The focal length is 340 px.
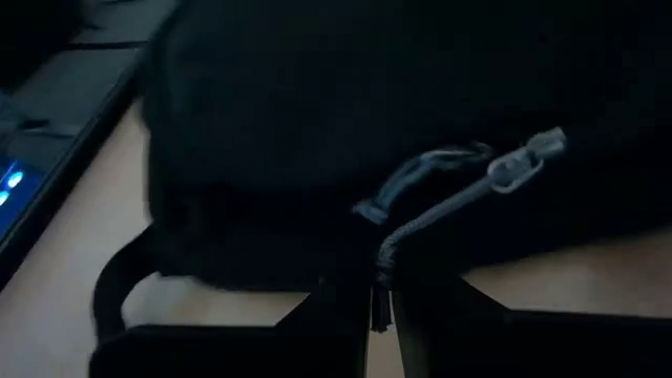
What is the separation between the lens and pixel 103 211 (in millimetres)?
319

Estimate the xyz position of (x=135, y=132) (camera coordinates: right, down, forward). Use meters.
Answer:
(-0.214, -0.063, 0.356)

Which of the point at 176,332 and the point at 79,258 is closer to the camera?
the point at 176,332

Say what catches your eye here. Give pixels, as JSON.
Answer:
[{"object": "grey zipper pull cord", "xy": [441, 205]}, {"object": "metal zipper slider", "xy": [522, 166]}]

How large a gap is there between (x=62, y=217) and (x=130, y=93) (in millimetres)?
148

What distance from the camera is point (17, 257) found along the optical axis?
0.317 meters

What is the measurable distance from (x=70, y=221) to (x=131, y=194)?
73 millimetres

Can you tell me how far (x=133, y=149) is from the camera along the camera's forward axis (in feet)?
1.131

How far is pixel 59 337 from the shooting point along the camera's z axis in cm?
27.0

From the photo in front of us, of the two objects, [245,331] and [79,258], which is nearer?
[245,331]

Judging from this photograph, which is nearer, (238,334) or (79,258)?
(238,334)

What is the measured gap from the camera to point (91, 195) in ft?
1.097

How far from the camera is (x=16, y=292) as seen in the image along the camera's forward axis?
1.015ft

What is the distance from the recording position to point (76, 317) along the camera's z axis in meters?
0.273

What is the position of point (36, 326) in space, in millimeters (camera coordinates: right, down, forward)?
(-256, 113, 284)

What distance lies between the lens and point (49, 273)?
0.306 metres

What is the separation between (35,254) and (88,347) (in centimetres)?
13.8

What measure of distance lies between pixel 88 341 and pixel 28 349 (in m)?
0.067
